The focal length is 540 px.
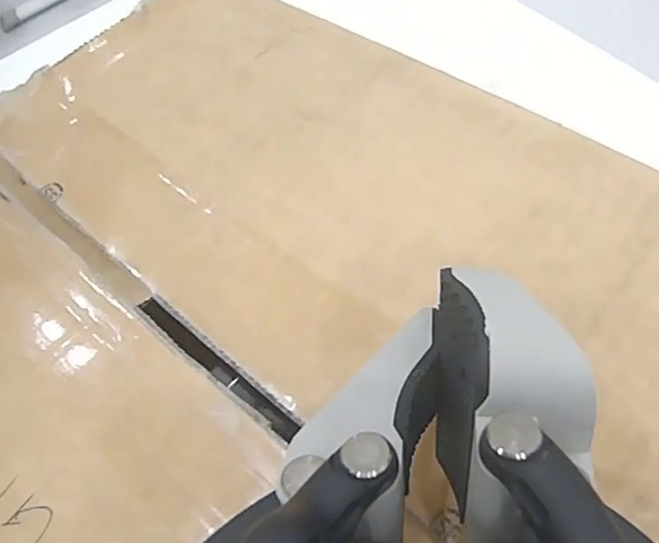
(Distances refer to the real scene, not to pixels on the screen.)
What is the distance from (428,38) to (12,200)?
0.363 meters

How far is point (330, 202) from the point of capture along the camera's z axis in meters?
0.173

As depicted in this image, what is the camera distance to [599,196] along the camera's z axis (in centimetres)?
14.2

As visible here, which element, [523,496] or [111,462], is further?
[111,462]

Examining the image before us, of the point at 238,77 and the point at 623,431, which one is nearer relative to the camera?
the point at 623,431

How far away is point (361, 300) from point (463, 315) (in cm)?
4.7

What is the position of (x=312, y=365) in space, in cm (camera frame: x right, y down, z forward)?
(-0.5, 2.5, 14.2)

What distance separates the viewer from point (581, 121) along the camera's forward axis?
1.227ft

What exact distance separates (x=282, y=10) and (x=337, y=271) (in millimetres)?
128

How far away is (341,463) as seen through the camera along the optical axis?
0.083m

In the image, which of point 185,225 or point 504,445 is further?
point 185,225

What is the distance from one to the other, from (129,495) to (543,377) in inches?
4.03

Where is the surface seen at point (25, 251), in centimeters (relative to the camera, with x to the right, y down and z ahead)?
(-9.3, -0.5, 18.8)

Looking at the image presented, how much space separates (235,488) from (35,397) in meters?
0.064

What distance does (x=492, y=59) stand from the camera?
43.2cm

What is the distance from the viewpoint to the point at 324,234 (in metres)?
0.166

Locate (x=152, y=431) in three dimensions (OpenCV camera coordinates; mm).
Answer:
(-44, 40, 143)

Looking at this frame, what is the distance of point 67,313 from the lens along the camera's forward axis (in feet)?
0.562

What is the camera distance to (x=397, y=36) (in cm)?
47.5

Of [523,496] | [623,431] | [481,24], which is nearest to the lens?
[523,496]

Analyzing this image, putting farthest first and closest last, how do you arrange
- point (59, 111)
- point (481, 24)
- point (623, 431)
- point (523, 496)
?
point (481, 24) > point (59, 111) > point (623, 431) > point (523, 496)

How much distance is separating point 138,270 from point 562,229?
0.125m

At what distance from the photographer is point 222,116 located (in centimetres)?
20.5
